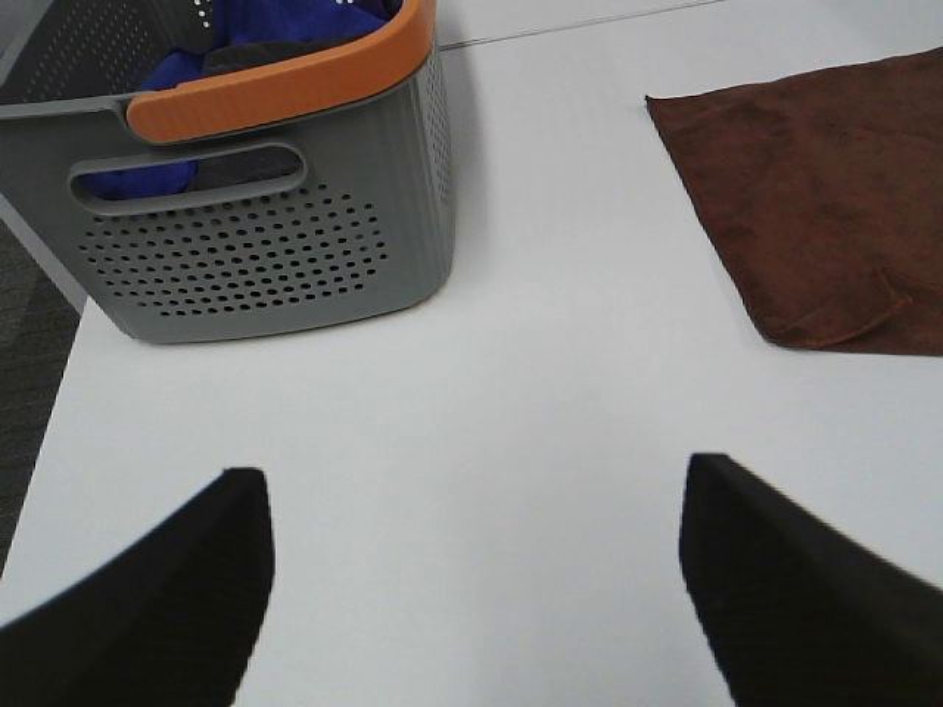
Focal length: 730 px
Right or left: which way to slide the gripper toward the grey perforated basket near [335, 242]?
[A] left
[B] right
[A] left

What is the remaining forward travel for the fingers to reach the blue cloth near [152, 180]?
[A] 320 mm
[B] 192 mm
[A] 320 mm

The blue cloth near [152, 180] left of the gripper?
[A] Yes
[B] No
[A] Yes

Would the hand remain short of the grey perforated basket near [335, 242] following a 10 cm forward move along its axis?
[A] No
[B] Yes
[B] Yes

